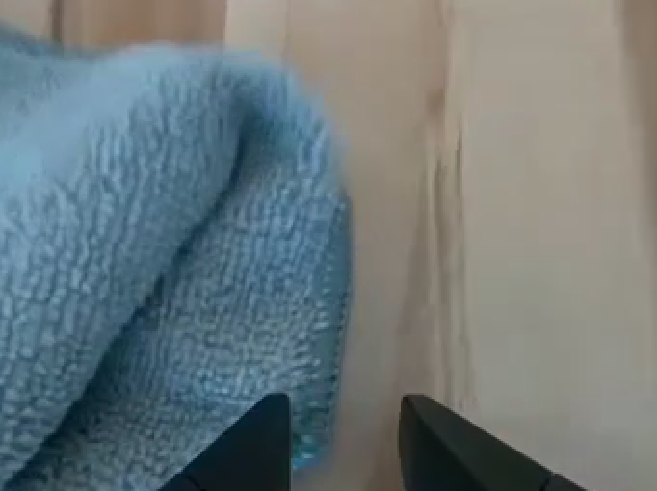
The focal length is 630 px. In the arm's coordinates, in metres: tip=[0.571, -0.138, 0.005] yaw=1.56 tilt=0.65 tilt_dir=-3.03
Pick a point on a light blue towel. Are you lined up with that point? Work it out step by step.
Light blue towel: pixel (12, 232)
Spot straight below the gripper: (355, 430)
Error right in the image ≈ -0.060 m
Error up in the image ≈ 0.033 m
Image right, in the arm's axes = (cos(yaw), sin(yaw)) = (cos(1.56), sin(1.56)) = (0.011, 1.000)
Image up, in the arm's axes = (-sin(yaw), cos(yaw)) = (-1.000, 0.011)
Move = error right × image right + error up × image up = -0.060 × (0.011, 1.000) + 0.033 × (-1.000, 0.011) = (-0.034, -0.060) m
Target = tip + move = (0.571, -0.138) + (-0.034, -0.060) = (0.537, -0.198) m
Length of the move = √((-0.034)² + (-0.060)²) = 0.069 m
Lined up (within 0.02 m)? 0.069 ≥ 0.02, so no
